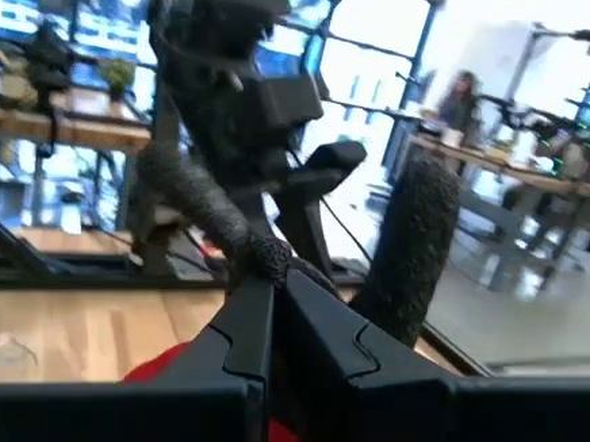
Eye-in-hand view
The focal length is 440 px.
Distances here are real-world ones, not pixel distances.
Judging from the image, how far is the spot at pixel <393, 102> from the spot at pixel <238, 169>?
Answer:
About 15.8 ft, straight-line.
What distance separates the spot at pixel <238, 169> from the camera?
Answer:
Somewhere near 1.0 ft.
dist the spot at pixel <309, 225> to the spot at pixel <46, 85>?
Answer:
Close to 4.6 ft.
